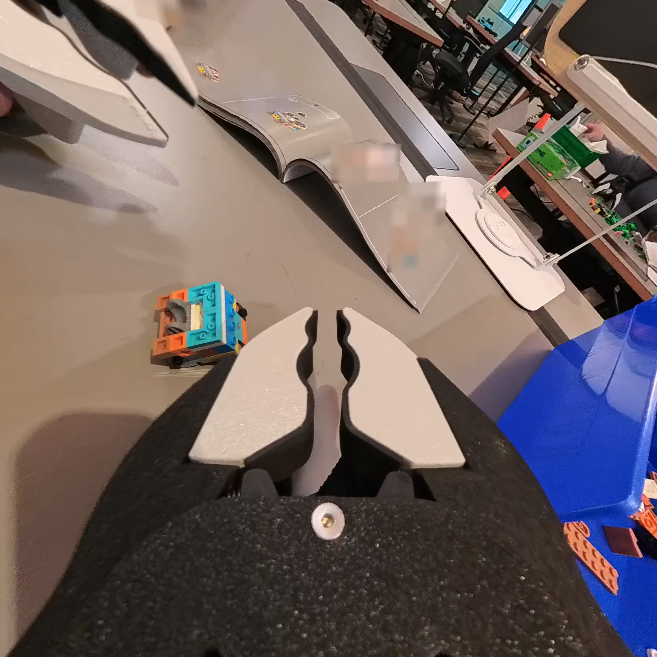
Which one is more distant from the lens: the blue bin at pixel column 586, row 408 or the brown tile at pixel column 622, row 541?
The brown tile.
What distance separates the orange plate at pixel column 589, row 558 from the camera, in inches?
Roughly 7.4in.
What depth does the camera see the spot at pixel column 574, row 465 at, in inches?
It's roughly 4.5in from the lens.
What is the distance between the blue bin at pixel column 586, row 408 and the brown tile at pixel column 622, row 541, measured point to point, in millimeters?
Close to 144mm.
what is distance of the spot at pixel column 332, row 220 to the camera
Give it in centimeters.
25.7cm, roughly.
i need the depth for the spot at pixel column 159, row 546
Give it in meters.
It's 0.046m away.
